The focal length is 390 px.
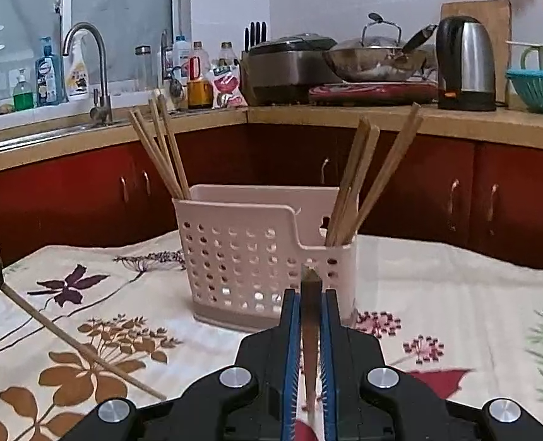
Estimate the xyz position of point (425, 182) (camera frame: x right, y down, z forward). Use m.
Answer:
(0.308, -0.076, 0.735)

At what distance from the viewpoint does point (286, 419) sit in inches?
2.82

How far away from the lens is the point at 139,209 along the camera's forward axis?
39.39 inches

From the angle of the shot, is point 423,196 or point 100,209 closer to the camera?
point 423,196

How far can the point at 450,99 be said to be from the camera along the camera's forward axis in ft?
2.592

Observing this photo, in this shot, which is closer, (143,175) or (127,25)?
(143,175)

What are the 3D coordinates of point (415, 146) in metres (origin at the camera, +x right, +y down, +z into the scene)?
(0.287, -0.148, 0.732)

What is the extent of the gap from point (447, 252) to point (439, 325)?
236 millimetres

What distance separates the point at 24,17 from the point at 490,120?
5.699ft

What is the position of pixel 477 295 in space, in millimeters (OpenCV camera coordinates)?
(250, 95, 424)

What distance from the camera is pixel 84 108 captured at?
1343 mm

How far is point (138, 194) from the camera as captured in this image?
0.990 metres

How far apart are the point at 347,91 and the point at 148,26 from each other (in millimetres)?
1132

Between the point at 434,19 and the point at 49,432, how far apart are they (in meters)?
1.447

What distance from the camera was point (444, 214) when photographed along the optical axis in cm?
71.8

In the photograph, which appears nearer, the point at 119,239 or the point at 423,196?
the point at 423,196

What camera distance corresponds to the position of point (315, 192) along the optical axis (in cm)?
39.6

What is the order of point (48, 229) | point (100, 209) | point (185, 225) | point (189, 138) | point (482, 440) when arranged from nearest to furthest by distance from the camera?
point (482, 440) → point (185, 225) → point (48, 229) → point (100, 209) → point (189, 138)

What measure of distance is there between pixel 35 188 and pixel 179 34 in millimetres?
1127

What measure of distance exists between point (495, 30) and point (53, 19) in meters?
1.685

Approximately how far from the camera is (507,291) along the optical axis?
0.422 meters

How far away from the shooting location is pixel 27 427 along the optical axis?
268 mm

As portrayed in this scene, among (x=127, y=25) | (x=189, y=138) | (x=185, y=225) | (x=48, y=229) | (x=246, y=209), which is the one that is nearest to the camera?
(x=246, y=209)
